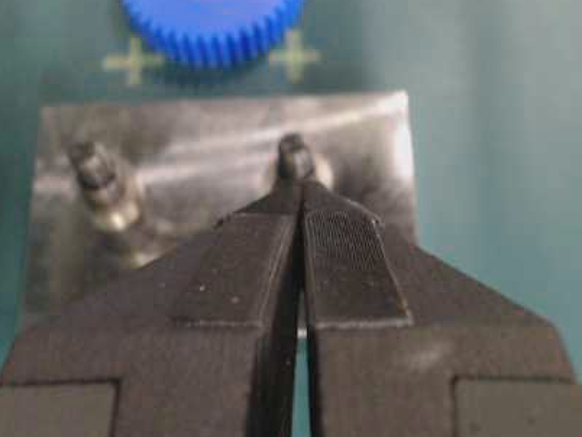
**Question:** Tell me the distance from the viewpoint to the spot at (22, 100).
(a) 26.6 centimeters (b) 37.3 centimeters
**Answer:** b

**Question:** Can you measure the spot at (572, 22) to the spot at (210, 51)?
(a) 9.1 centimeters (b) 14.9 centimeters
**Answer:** b

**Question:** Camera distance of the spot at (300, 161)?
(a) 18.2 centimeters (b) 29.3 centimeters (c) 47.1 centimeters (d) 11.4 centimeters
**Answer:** b

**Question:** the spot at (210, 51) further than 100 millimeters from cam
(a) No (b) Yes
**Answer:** b

